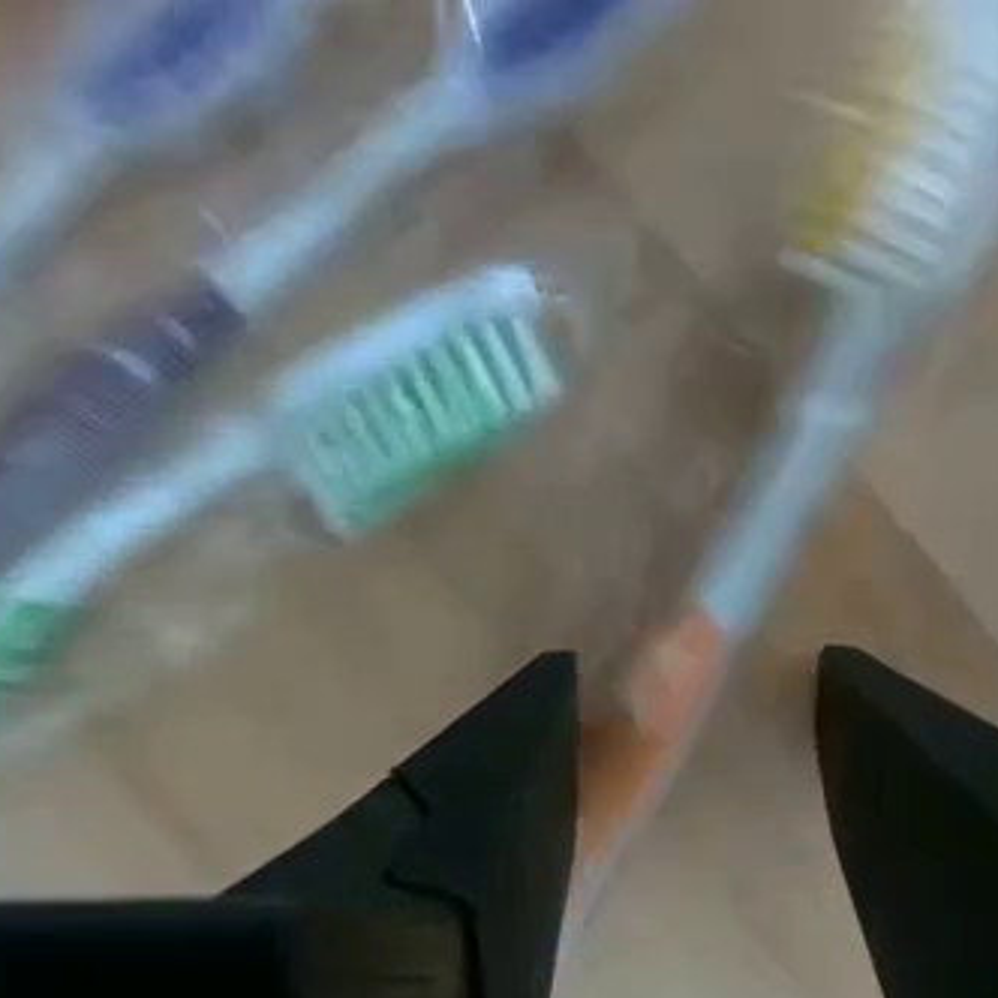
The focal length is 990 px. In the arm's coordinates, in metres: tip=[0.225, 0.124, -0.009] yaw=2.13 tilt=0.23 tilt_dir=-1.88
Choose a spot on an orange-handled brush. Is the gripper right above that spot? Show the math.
Orange-handled brush: at (798, 515)
Where the gripper would land: (723, 705)
Offset right in the image ~ 0.007 m
Offset up in the image ~ 0.021 m
Image right, in the arm's axes = (cos(yaw), sin(yaw)) = (cos(2.13), sin(2.13)) = (-0.531, 0.848)
Image up, in the arm's axes = (-sin(yaw), cos(yaw)) = (-0.848, -0.531)
Move = offset right * image right + offset up * image up = 0.007 * (-0.531, 0.848) + 0.021 * (-0.848, -0.531) = (-0.022, -0.005) m
Target = tip + move = (0.225, 0.124) + (-0.022, -0.005) = (0.203, 0.119) m
Length of the move = sqrt((-0.022)**2 + (-0.005)**2) = 0.023 m
Lined up (within 0.02 m)? 0.023 >= 0.02, so no
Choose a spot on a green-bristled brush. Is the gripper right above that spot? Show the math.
Green-bristled brush: at (320, 422)
Where the gripper would land: (723, 705)
Offset right in the image ~ -0.042 m
Offset up in the image ~ 0.030 m
Image right, in the arm's axes = (cos(yaw), sin(yaw)) = (cos(2.13), sin(2.13)) = (-0.531, 0.848)
Image up, in the arm's axes = (-sin(yaw), cos(yaw)) = (-0.848, -0.531)
Move = offset right * image right + offset up * image up = -0.042 * (-0.531, 0.848) + 0.030 * (-0.848, -0.531) = (-0.003, -0.052) m
Target = tip + move = (0.225, 0.124) + (-0.003, -0.052) = (0.222, 0.072) m
Length of the move = sqrt((-0.003)**2 + (-0.052)**2) = 0.052 m
Lined up (within 0.02 m)? 0.052 >= 0.02, so no
